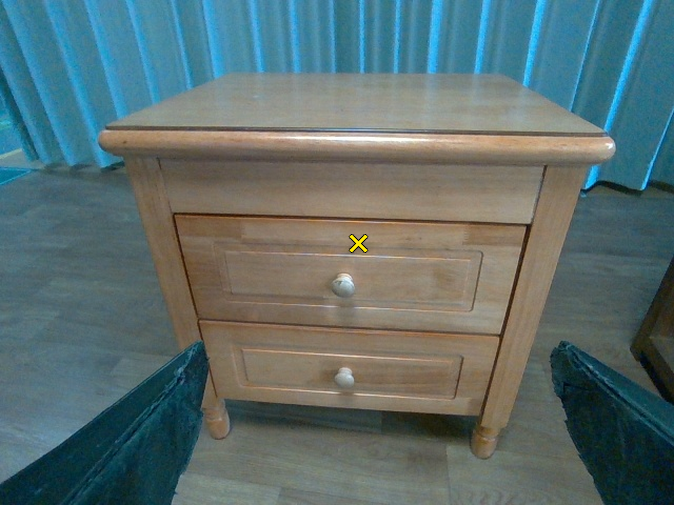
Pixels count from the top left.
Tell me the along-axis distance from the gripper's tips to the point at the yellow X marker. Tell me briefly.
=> That'd be 31.9 centimeters.
